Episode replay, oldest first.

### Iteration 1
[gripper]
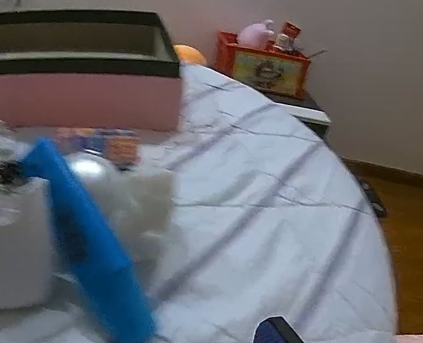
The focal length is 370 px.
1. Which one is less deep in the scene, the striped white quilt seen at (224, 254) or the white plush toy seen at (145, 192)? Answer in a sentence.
The white plush toy is closest.
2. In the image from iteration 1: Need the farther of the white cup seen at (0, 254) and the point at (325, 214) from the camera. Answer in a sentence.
It would be the point at (325, 214).
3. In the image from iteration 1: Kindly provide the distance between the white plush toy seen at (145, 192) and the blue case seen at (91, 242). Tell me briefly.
Approximately 0.034 m.

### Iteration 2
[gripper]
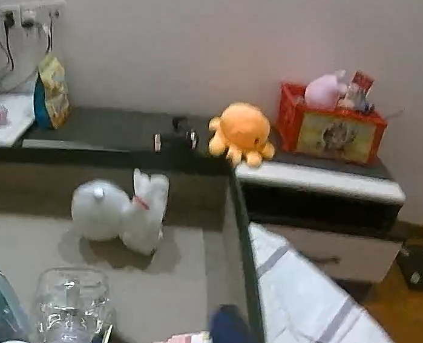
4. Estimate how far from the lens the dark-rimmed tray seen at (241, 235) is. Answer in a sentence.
That's 0.226 m.
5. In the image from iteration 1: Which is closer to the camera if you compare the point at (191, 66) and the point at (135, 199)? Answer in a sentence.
It's the point at (135, 199).

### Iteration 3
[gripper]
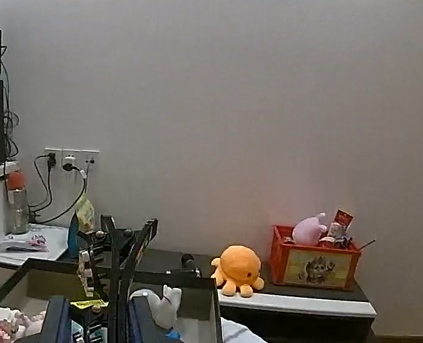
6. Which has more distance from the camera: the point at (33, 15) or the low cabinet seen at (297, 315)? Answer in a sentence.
The point at (33, 15) sits farther back.
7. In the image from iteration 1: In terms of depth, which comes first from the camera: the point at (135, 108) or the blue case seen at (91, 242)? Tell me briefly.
The blue case seen at (91, 242), I think.
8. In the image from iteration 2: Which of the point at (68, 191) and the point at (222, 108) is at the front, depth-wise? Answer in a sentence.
That would be the point at (68, 191).
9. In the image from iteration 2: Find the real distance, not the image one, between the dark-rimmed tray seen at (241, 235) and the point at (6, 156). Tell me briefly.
About 0.197 m, straight-line.
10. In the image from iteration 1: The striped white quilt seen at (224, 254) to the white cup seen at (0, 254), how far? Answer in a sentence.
I get 0.112 m.
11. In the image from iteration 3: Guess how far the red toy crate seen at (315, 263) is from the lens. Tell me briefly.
Maybe 1.295 m.
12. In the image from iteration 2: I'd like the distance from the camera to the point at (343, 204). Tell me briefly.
About 1.043 m.
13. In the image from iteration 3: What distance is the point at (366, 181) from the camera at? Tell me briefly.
About 1.475 m.
